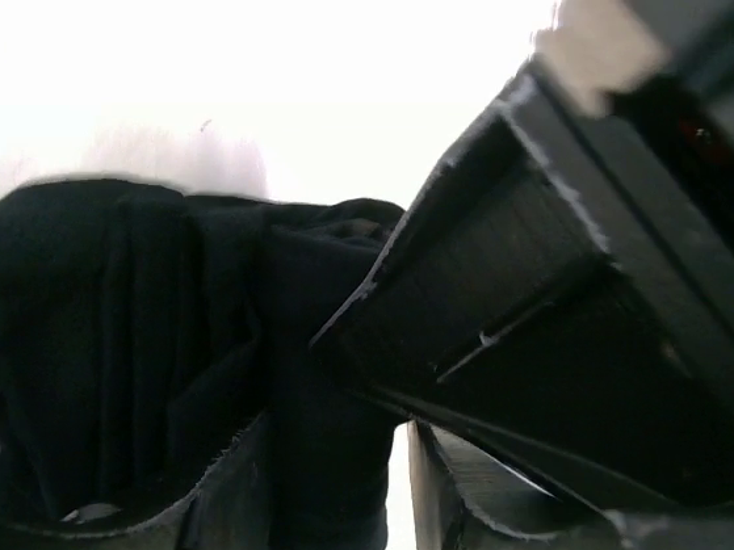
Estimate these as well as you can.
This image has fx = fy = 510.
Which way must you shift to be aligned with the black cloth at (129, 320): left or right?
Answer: left
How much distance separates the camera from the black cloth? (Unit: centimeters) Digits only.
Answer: 10.8
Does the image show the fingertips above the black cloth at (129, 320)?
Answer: no
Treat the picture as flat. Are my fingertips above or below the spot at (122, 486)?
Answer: above
